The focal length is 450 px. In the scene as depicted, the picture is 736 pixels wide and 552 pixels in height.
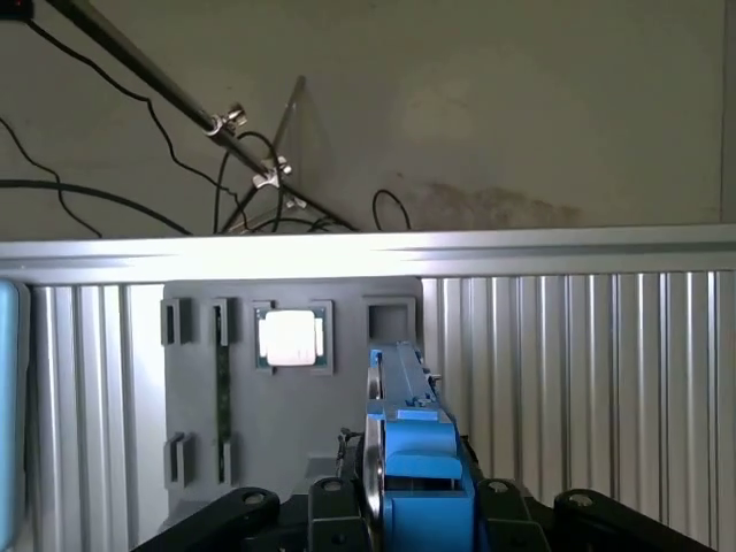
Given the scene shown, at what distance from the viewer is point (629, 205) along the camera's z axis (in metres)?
1.22

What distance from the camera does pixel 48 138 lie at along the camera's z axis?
1230 mm

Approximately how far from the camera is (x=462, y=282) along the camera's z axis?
36.7 cm

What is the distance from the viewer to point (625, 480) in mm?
369

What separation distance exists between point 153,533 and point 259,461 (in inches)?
4.38

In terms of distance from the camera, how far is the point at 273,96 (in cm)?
122.1

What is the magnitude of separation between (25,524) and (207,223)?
3.070 feet

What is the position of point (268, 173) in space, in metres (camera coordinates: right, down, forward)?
(-0.178, -0.195, 0.815)

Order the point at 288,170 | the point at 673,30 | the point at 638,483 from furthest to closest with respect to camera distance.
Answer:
the point at 673,30 > the point at 288,170 > the point at 638,483

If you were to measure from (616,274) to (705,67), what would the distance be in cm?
125.2

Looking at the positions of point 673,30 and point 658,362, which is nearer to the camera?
point 658,362

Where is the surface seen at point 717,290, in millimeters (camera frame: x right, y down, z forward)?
(287, 7, 366)

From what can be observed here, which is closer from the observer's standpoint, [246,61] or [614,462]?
[614,462]

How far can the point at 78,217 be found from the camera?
1.23 m

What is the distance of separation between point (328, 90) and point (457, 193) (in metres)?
0.45

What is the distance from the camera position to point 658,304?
1.202 ft

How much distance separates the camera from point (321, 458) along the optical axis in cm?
36.2

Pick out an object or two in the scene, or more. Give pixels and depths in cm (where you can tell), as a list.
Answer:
- disk [413, 450]
- parts holder [288, 450]: 36.5 cm
